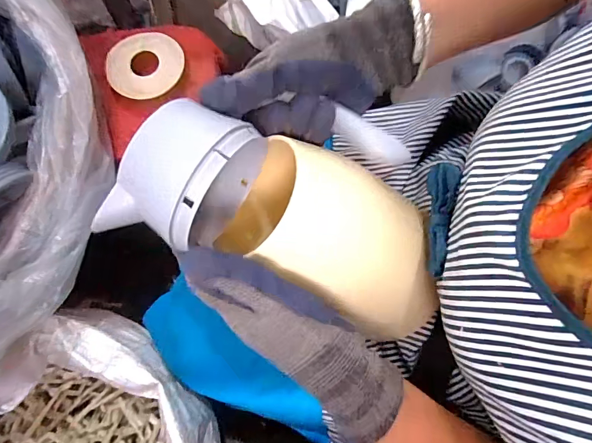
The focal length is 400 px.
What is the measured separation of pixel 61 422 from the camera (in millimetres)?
500

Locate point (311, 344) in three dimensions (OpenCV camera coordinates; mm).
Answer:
(9, 73, 235)

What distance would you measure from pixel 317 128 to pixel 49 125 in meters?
0.30

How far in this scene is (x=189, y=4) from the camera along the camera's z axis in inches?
39.35

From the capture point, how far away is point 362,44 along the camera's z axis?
0.898ft

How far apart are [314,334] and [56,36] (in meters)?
0.40

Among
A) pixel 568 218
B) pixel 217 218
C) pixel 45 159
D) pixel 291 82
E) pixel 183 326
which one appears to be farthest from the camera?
pixel 45 159

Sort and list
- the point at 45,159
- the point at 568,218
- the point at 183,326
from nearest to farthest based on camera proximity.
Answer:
1. the point at 568,218
2. the point at 183,326
3. the point at 45,159

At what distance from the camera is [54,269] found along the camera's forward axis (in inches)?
15.04

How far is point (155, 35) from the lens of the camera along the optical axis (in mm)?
523

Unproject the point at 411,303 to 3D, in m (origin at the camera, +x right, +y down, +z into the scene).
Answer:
(0.100, 0.070, 0.341)

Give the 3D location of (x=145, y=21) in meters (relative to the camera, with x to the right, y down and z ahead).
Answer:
(-0.401, -0.536, 1.056)

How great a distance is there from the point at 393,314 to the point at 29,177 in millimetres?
392

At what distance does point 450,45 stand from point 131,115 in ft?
1.35

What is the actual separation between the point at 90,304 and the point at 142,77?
319 millimetres

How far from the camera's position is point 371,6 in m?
0.28

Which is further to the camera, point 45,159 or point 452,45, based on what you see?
point 45,159

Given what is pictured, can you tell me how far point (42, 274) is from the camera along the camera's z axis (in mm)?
375

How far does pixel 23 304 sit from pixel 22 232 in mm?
93

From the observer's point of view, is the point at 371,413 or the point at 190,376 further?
the point at 190,376

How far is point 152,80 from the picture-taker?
0.50 m

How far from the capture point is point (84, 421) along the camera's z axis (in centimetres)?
50.3

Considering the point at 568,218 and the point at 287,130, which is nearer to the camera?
the point at 568,218
